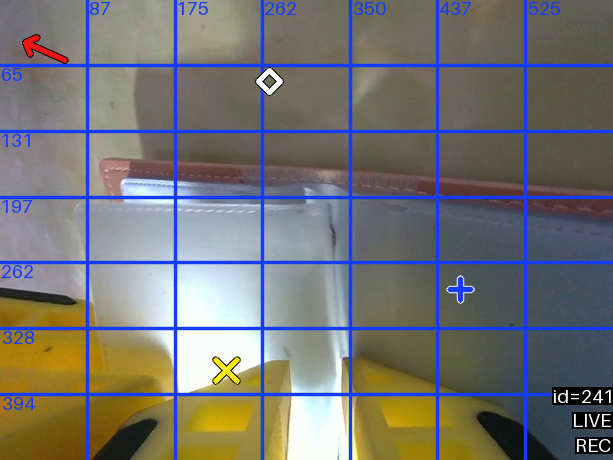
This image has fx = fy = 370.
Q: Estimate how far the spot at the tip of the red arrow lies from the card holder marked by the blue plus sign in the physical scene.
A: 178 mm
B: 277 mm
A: A
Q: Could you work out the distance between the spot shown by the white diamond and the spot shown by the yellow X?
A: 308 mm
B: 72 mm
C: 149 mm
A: B
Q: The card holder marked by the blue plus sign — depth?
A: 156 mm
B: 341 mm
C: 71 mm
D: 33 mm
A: C
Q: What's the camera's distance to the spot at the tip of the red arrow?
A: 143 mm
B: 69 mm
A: A
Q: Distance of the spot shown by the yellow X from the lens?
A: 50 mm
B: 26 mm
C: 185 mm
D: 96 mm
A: D
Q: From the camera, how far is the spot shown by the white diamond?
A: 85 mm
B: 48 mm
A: A
